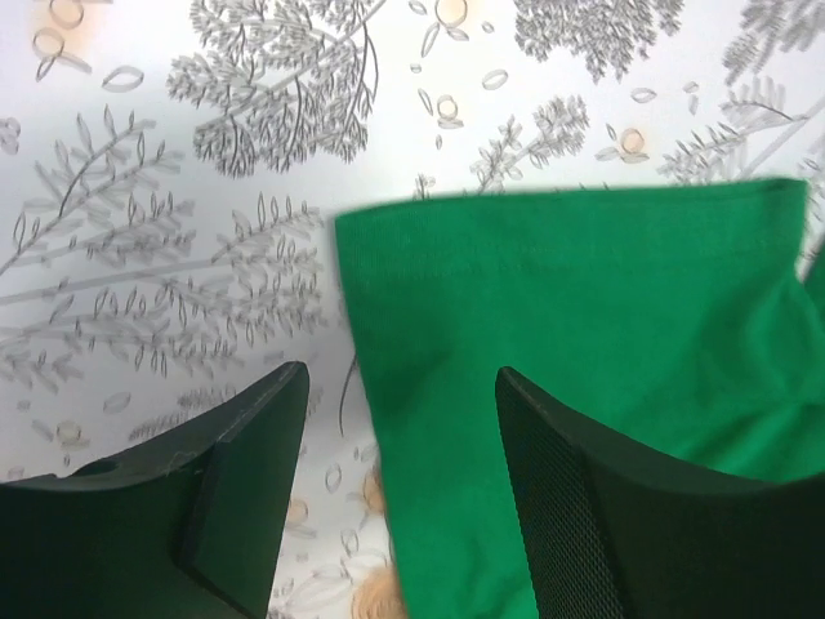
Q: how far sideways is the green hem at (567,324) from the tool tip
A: 6 cm right
